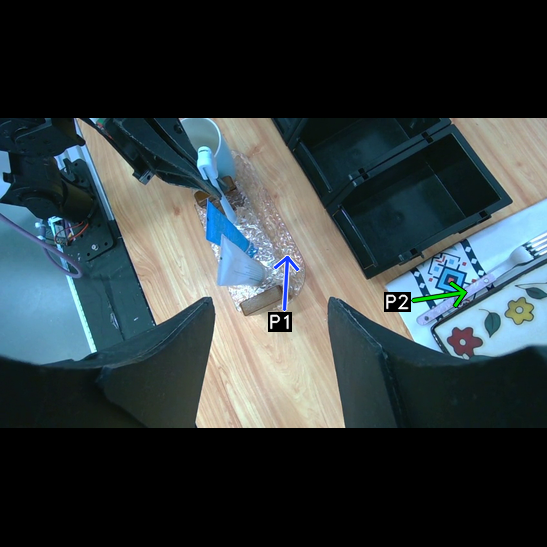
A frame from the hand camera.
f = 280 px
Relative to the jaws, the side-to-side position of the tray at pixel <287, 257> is 1.2 inches to the right.
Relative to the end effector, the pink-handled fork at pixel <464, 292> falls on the right.
